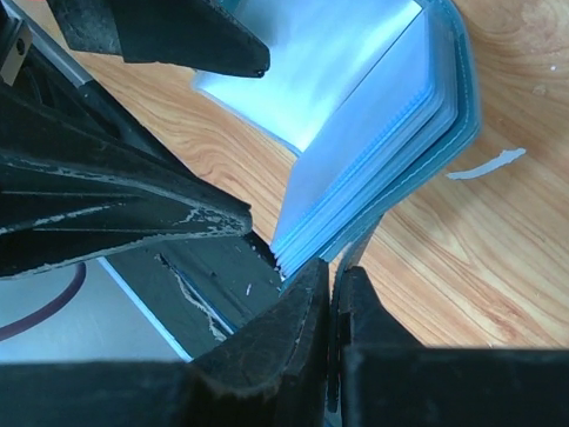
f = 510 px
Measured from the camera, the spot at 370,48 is 19.9 cm away.
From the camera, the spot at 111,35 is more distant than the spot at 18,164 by 7.5 cm.
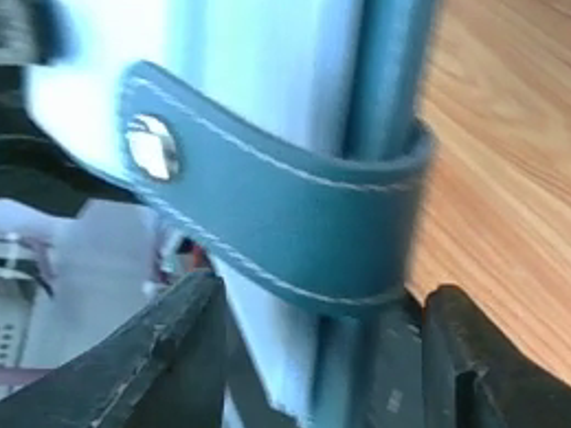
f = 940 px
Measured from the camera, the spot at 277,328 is 15.2 cm away.
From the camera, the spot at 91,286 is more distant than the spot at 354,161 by 62.4 cm.
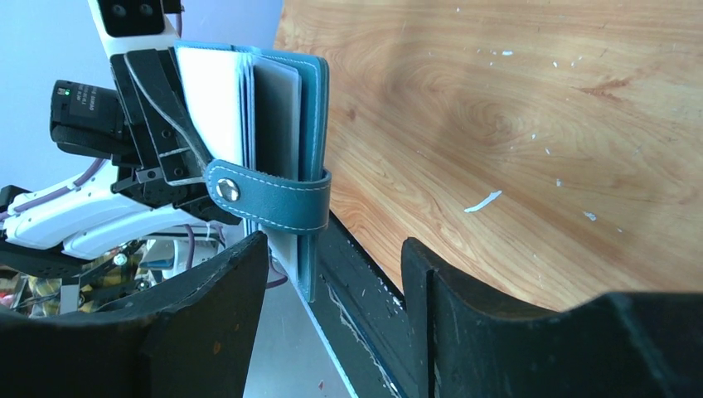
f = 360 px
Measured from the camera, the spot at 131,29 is 26.8 cm away.
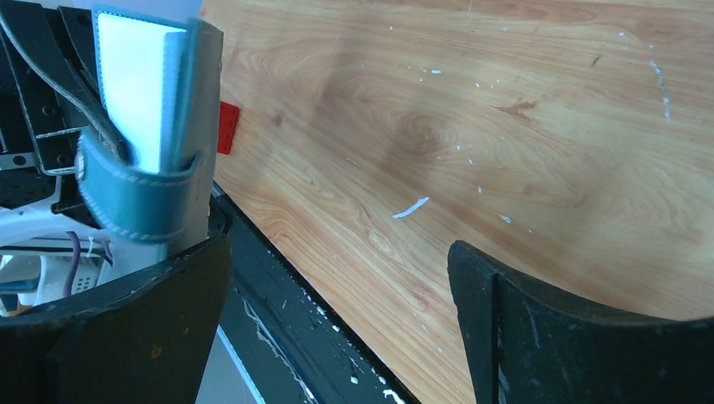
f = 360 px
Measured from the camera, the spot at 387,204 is 28.9 cm away.
